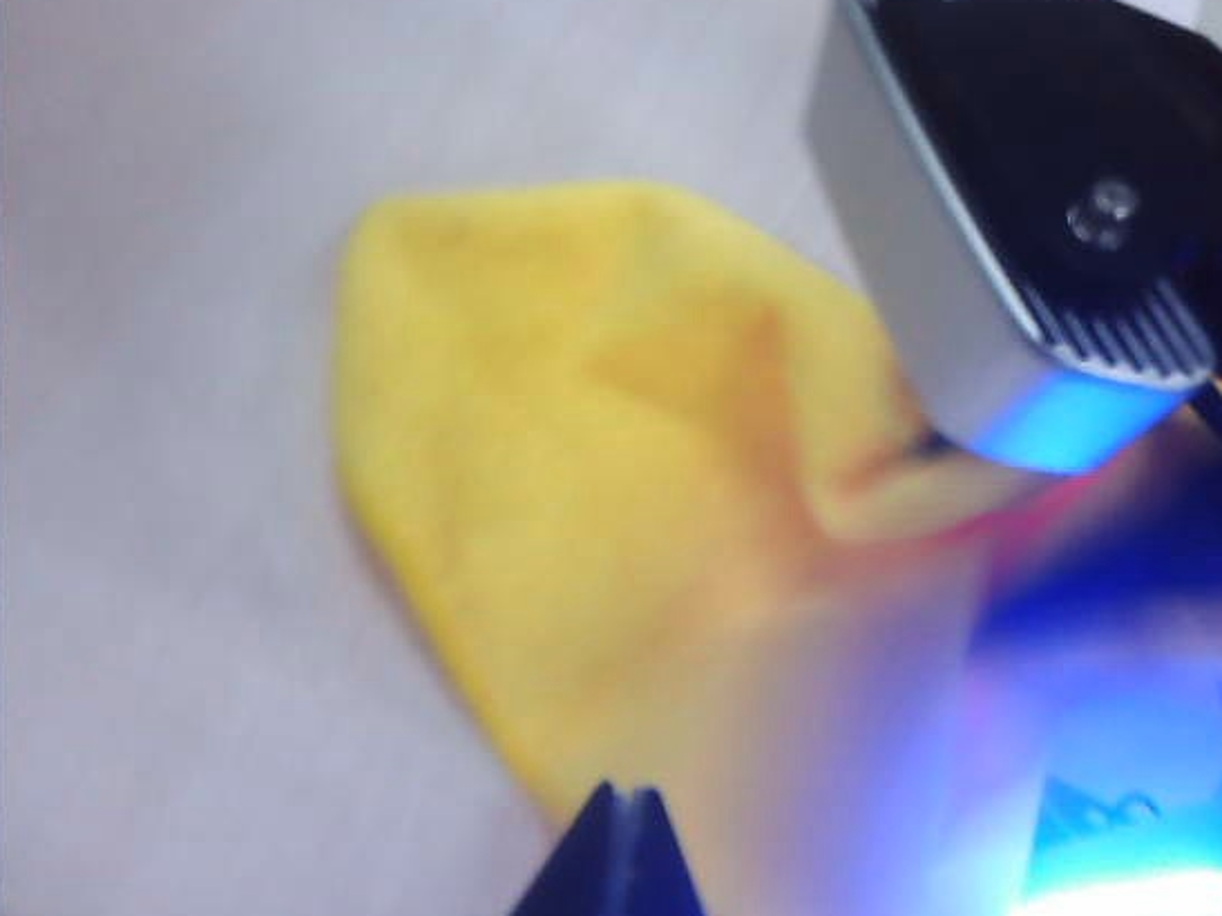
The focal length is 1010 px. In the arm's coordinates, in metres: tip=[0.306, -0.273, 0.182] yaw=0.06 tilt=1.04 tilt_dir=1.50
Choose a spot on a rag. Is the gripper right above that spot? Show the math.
Rag: at (595, 508)
Going straight down, the gripper lands at: (525, 900)
Error right in the picture ≈ 0.005 m
Error up in the picture ≈ 0.086 m
Picture right, in the arm's axes = (cos(yaw), sin(yaw)) = (cos(0.06), sin(0.06)) = (0.998, 0.060)
Picture up, in the arm's axes = (-sin(yaw), cos(yaw)) = (-0.060, 0.998)
Move = error right · picture right + error up · picture up = 0.005 · (0.998, 0.060) + 0.086 · (-0.060, 0.998) = (0.000, 0.086) m
New position = tip + move = (0.306, -0.273) + (0.000, 0.086) = (0.306, -0.187) m
Distance to move = √(0.000² + 0.086²) = 0.086 m
Lined up (within 0.02 m)? 0.086 ≥ 0.02, so no
